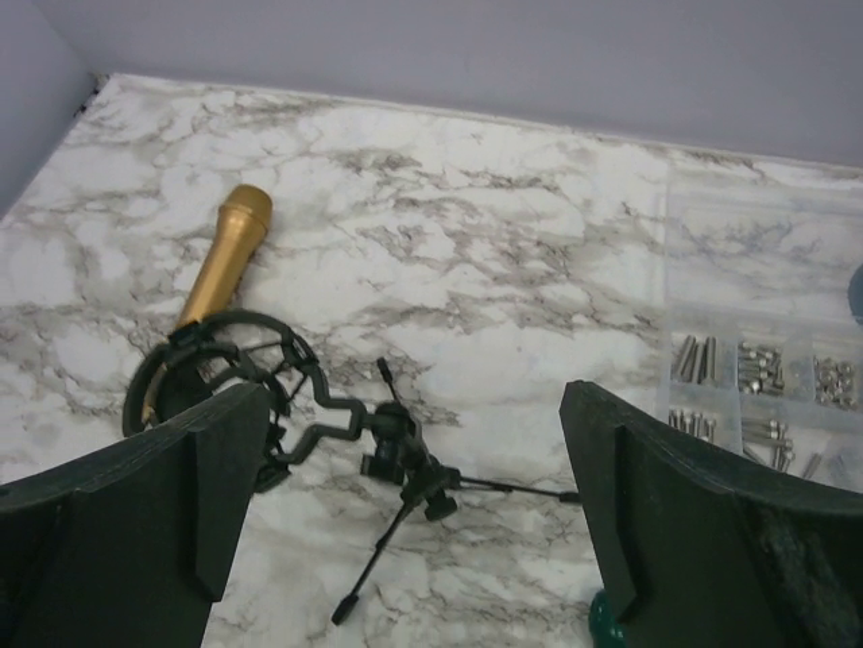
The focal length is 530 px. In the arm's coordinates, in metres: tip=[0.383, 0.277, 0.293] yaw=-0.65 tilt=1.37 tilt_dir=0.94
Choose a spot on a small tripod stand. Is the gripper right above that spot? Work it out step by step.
Small tripod stand: pixel (399, 458)
Spot straight below the gripper: (468, 531)
Gap right in the image ≈ -0.020 m
Gap up in the image ≈ 0.008 m
Image right, in the arm's axes = (cos(yaw), sin(yaw)) = (cos(-0.65), sin(-0.65)) = (0.796, -0.605)
Image up, in the arm's axes = (-sin(yaw), cos(yaw)) = (0.605, 0.796)
Move = gap right · image right + gap up · image up = -0.020 · (0.796, -0.605) + 0.008 · (0.605, 0.796) = (-0.011, 0.018) m
Target = tip + move = (0.383, 0.277) + (-0.011, 0.018) = (0.372, 0.295) m
Distance to move = √((-0.011)² + 0.018²) = 0.021 m
Lined up (within 0.02 m)? 0.021 ≥ 0.02, so no
